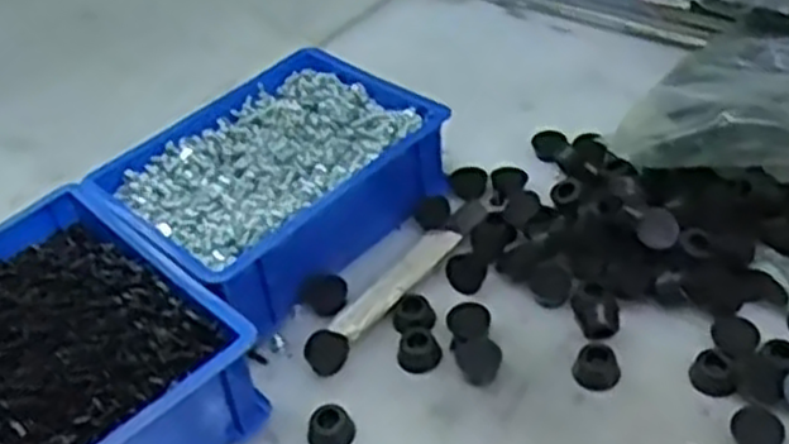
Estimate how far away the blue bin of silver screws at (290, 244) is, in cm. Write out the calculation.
Endpoints: (173, 261), (394, 83)
True size ~ 18.7 cm
Size in the image = sqrt((394 - 173)**2 + (261 - 83)**2) = 284 px
Focal length ~ 950 px
Depth = focal length * true size / size in the image = 950 * 18.7 / 284 = 62.6 cm
